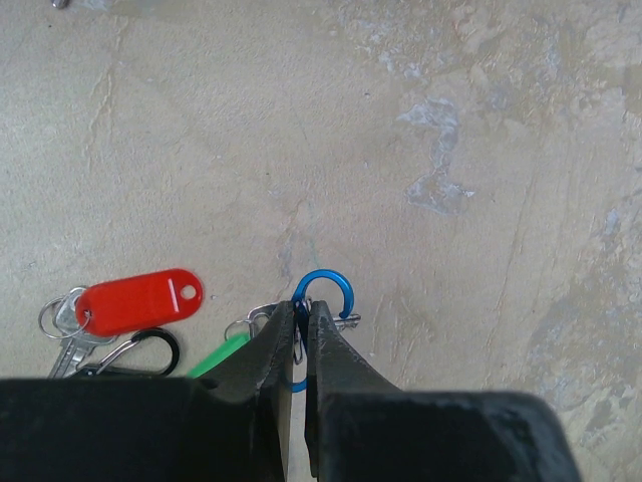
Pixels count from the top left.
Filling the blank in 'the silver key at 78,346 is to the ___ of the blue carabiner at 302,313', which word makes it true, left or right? left
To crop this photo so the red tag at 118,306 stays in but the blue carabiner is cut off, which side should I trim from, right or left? right
